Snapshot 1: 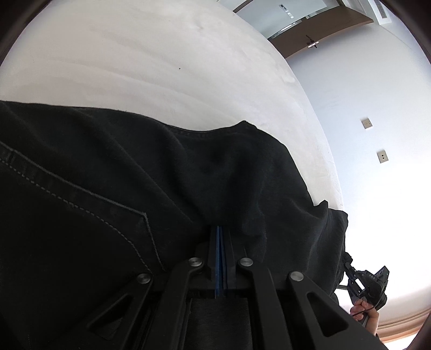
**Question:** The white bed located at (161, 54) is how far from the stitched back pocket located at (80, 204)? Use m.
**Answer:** 0.17 m

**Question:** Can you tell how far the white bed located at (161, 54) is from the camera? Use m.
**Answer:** 0.13 m

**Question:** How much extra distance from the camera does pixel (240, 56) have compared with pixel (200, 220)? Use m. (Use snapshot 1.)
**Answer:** 0.15 m

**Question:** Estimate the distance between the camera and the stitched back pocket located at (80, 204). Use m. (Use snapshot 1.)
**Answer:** 0.07 m

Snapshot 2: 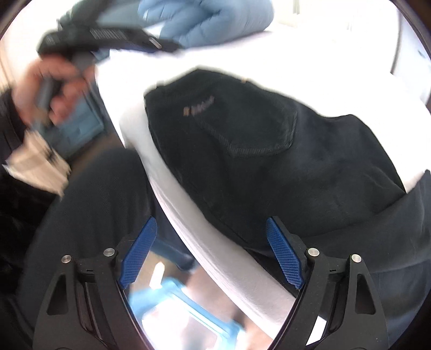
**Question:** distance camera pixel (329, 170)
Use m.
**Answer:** 0.20 m

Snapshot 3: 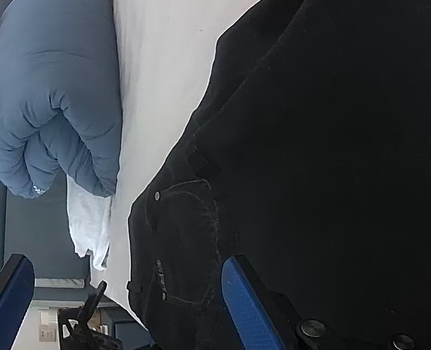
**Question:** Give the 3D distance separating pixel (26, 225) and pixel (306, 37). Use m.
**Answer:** 1.79 m

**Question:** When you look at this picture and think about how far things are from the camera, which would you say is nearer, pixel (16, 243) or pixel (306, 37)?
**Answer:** pixel (306, 37)

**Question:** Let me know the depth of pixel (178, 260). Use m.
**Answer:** 0.34 m

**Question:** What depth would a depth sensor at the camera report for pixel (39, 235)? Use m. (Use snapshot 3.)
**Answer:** 1.59 m

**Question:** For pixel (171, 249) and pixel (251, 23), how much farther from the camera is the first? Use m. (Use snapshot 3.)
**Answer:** 0.14 m

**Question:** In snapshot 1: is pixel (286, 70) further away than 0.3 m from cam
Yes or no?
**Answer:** yes

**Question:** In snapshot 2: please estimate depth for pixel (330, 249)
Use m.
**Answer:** 0.15 m

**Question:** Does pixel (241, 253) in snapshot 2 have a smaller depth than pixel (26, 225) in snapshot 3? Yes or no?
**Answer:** yes

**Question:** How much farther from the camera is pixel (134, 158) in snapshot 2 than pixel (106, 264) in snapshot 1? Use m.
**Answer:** 0.21 m

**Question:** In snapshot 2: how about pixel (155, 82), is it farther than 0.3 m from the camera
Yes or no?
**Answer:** yes

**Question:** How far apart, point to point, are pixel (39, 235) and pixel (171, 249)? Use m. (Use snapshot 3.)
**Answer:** 1.53 m

